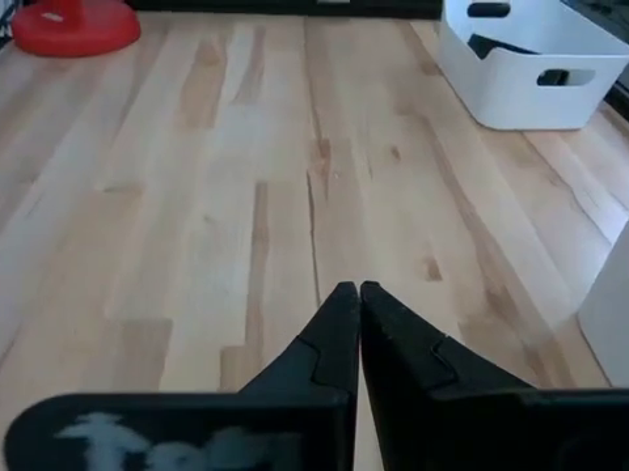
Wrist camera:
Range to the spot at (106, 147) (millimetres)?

Around 388 millimetres

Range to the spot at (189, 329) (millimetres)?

Around 258 millimetres

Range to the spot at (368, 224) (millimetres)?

Around 328 millimetres

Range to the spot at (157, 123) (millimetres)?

Around 419 millimetres

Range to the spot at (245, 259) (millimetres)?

Around 299 millimetres

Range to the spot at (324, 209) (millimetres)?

Around 338 millimetres

